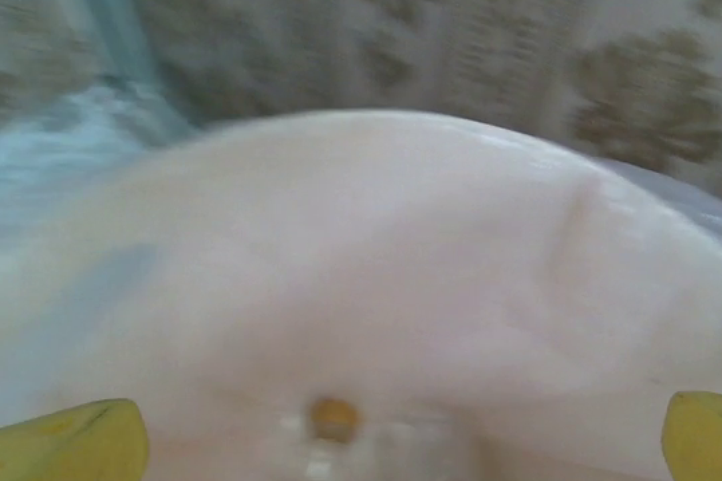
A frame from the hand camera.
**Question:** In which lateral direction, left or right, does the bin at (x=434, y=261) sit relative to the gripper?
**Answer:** right

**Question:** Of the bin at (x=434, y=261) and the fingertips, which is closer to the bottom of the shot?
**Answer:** the fingertips

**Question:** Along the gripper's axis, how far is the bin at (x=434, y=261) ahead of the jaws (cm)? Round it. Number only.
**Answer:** 14

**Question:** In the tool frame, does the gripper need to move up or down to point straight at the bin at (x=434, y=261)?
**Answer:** down

